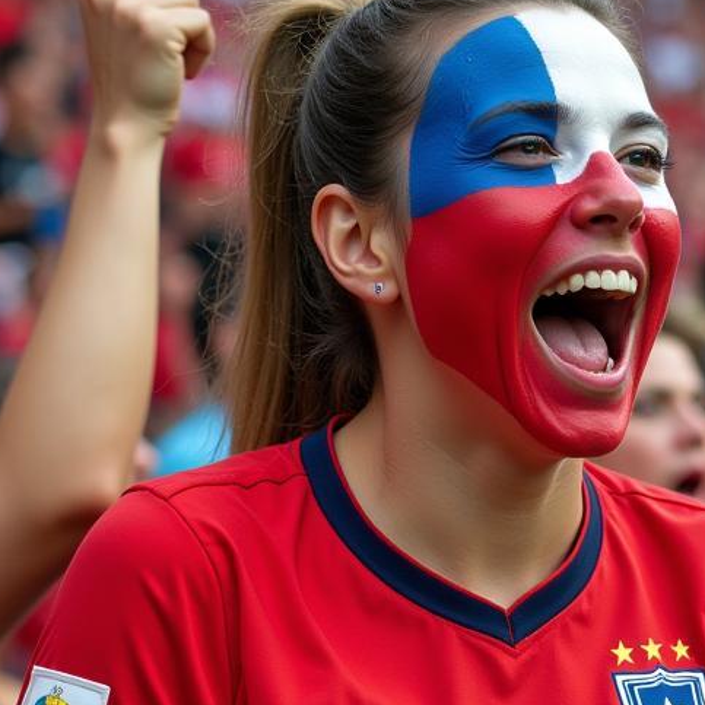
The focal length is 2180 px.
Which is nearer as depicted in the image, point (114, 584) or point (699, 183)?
point (114, 584)

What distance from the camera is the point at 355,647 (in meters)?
1.89

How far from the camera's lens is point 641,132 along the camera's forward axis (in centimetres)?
205

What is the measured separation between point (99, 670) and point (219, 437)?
0.61 m

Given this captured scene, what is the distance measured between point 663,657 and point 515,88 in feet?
1.78

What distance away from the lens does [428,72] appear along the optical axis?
2042 millimetres

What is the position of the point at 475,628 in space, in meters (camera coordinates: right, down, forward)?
(0.11, 0.25, 1.93)

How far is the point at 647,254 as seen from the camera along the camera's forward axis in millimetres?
2011

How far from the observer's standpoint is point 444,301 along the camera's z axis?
1973 mm

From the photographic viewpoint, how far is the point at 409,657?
6.23 ft

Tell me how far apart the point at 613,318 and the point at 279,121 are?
448 millimetres

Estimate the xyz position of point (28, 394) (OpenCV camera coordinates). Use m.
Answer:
(-0.31, 0.04, 2.10)

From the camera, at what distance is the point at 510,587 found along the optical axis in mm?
1985

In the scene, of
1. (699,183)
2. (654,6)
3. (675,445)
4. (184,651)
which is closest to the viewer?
(184,651)

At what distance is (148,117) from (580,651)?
0.70 meters

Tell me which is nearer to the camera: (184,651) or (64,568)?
(184,651)

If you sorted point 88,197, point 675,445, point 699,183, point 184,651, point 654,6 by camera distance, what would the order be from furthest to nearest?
point 654,6
point 699,183
point 675,445
point 88,197
point 184,651

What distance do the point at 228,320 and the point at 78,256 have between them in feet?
3.77

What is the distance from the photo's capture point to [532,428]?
76.5 inches

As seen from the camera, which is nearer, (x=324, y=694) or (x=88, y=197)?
(x=324, y=694)

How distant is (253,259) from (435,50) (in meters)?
0.33

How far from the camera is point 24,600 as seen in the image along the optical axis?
2.18 meters

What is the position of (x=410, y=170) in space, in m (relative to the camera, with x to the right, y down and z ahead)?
(0.05, -0.17, 2.01)
